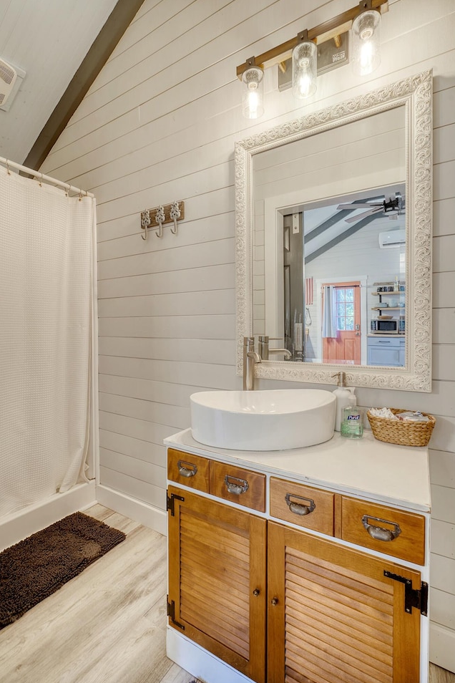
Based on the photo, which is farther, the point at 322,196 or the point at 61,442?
the point at 61,442

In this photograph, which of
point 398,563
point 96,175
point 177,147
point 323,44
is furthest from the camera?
point 96,175

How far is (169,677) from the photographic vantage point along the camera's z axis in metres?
1.20

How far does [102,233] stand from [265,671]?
2.30 meters

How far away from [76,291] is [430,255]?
196 centimetres

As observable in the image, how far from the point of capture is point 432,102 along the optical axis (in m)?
1.15

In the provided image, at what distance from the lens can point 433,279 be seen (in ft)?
3.86

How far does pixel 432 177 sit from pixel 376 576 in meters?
1.22

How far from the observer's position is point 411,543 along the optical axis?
31.1 inches

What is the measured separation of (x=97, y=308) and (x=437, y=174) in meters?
2.00

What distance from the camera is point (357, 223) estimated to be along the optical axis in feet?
4.29

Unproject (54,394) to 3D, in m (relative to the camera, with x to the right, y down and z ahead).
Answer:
(-1.06, 0.32, 2.10)

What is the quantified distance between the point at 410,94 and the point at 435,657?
6.50 ft

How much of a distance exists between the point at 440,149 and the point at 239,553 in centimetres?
148

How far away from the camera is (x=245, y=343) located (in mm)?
1536

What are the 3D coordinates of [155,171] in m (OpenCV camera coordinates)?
(-0.40, -0.96, 1.93)

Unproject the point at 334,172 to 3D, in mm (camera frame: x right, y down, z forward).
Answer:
(425, -672, 1360)

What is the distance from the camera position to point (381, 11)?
3.80ft

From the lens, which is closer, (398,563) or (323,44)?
(398,563)

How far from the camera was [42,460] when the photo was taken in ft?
6.67

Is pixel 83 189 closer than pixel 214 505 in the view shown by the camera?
No

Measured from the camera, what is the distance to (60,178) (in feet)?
8.10

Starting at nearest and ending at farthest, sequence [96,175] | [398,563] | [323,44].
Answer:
[398,563] < [323,44] < [96,175]
